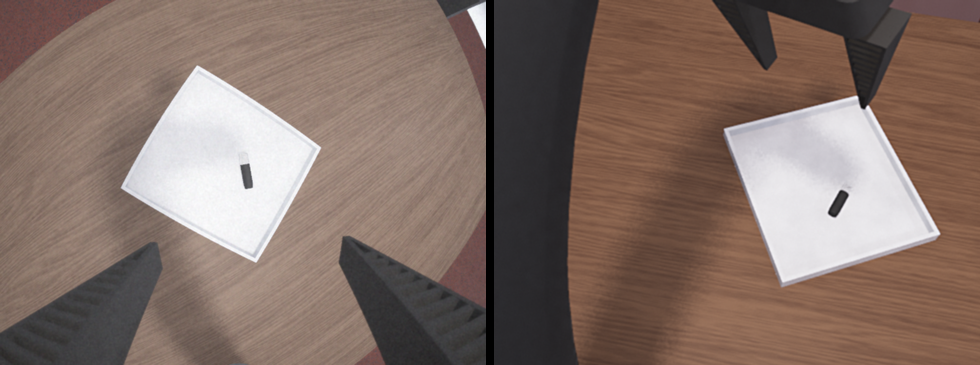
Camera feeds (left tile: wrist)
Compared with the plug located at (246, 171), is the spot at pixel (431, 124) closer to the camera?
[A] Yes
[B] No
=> B
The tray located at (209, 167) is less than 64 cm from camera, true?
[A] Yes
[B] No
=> A
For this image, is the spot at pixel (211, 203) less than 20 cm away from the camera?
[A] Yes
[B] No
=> B
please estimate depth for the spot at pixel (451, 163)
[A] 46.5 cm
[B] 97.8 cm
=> A
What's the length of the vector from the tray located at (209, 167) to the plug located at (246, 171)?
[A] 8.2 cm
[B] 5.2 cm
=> B
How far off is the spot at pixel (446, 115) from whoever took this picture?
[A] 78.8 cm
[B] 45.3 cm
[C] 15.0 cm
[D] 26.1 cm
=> B
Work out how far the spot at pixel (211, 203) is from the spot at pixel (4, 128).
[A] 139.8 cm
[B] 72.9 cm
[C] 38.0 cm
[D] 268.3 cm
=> C
